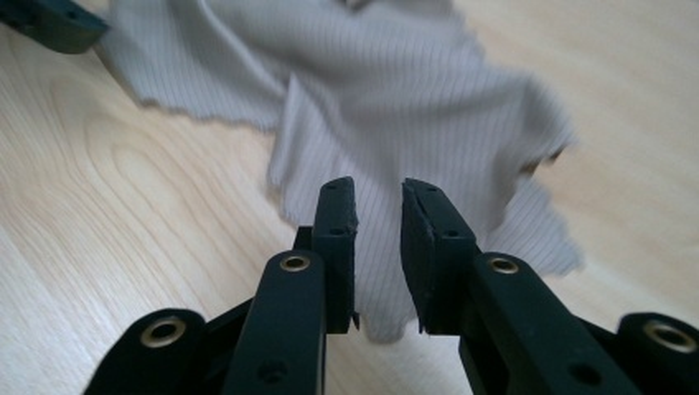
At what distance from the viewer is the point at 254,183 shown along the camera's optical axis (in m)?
0.148

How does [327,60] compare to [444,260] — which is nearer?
[444,260]

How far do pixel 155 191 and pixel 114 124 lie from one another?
1.60 inches

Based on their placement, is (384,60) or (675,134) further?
(675,134)

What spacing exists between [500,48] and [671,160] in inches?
4.08

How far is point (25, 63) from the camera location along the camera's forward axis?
166mm

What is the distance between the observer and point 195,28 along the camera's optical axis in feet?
0.568

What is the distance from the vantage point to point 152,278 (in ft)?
0.415

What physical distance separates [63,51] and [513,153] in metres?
0.179

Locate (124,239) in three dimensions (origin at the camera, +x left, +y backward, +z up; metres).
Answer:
(0.083, -0.132, -0.016)

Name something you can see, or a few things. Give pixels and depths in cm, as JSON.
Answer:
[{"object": "cloth", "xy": [396, 91], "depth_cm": 15.7}]

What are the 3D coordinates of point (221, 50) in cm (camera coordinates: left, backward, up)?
(6.0, -17.0, 7.0)

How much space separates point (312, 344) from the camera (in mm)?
52

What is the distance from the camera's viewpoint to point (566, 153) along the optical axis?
17.2 cm

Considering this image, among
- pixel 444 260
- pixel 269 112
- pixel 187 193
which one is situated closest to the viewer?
pixel 444 260

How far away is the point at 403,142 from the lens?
0.488ft

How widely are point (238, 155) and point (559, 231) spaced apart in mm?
139

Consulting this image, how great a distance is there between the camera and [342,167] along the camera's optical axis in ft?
0.502
